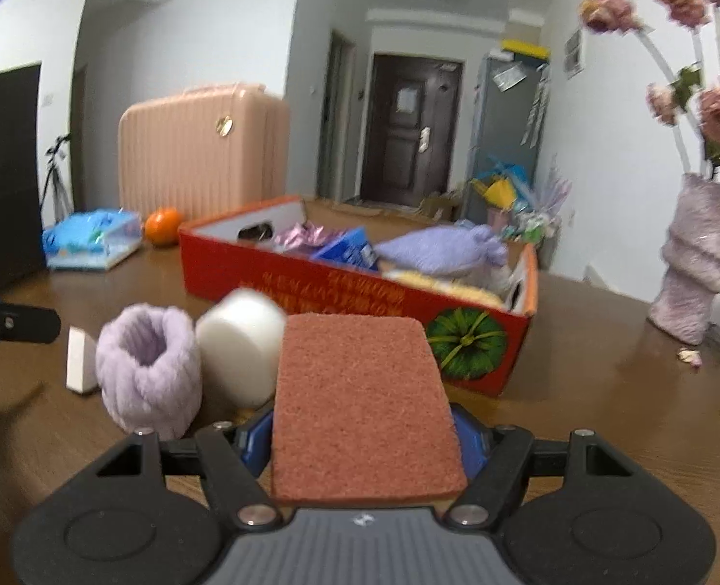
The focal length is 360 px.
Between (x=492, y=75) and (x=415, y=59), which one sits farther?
(x=415, y=59)

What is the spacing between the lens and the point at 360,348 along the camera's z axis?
14.8cm

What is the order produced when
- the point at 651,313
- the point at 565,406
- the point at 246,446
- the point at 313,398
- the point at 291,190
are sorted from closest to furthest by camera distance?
the point at 246,446 < the point at 313,398 < the point at 565,406 < the point at 651,313 < the point at 291,190

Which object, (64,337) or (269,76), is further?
(269,76)

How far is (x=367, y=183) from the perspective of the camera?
4773mm

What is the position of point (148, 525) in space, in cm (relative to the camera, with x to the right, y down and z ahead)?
(-3.6, 3.8, 4.4)

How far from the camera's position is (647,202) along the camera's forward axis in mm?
840

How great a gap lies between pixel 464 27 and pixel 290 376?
481.7cm

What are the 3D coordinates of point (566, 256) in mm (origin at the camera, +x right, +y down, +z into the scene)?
(1035, -203, 1608)

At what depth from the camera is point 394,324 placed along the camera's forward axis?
0.162 m

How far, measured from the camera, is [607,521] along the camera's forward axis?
4.3cm

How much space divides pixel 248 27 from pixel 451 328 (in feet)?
10.342

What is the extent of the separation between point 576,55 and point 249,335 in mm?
2326

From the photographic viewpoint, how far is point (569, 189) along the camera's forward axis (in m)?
1.671

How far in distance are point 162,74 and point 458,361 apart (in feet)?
12.187

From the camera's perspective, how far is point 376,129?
4.453 metres

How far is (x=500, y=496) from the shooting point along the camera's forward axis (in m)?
0.058

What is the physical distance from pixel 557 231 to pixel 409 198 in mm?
3093

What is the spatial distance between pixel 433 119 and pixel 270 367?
186.28 inches

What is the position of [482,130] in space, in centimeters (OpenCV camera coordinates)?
(97.4, -132.5, 260.3)

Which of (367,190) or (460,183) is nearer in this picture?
(460,183)

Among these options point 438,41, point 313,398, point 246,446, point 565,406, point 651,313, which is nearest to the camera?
point 246,446

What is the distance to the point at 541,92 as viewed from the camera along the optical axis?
7.580 ft
